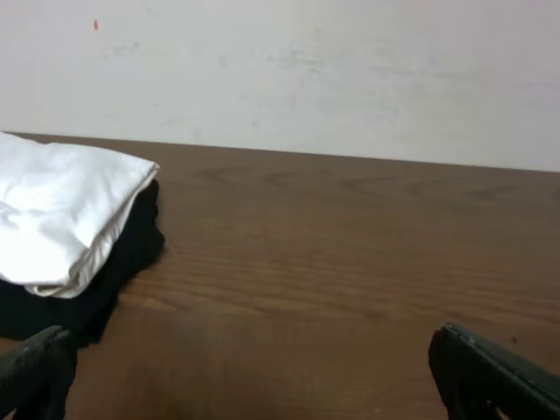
**Question:** Which lies at a shorter distance from the camera: point [230, 128] or point [225, 198]?
**Answer:** point [225, 198]

**Question:** Point [90, 293] vs point [471, 107]: is the first one nearer the camera? (Y/N)
**Answer:** Y

**Question:** How far does point [260, 387] lie from the point of view of this shot (mm)? A rough figure will do.
**Answer:** around 263 millimeters

**Question:** Seen from the camera, which is farther off, point [449, 250] or point [14, 228]?
**Answer:** point [449, 250]

**Question:** how far apart point [260, 387] and point [14, 228]
Answer in mm. A rough figure will do.
**Answer:** around 210 millimeters

